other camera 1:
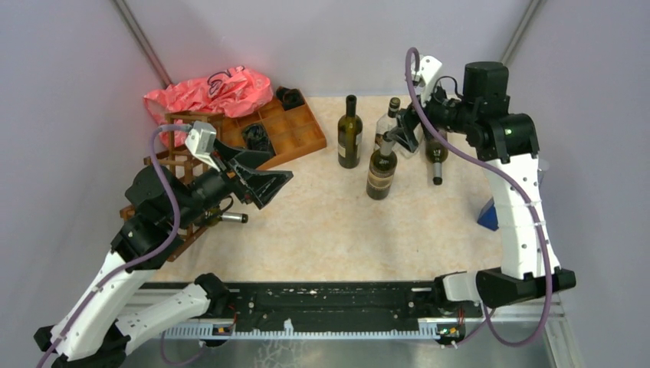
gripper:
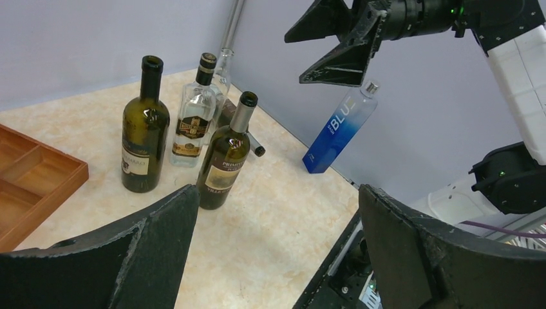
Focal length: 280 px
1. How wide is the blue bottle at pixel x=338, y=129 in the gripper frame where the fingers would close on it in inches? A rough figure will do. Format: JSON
{"value_in": 3}
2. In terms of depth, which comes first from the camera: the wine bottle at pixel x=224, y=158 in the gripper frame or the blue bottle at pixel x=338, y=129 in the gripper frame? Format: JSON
{"value": "wine bottle"}
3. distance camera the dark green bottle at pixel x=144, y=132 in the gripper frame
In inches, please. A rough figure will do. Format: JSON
{"value_in": 18}
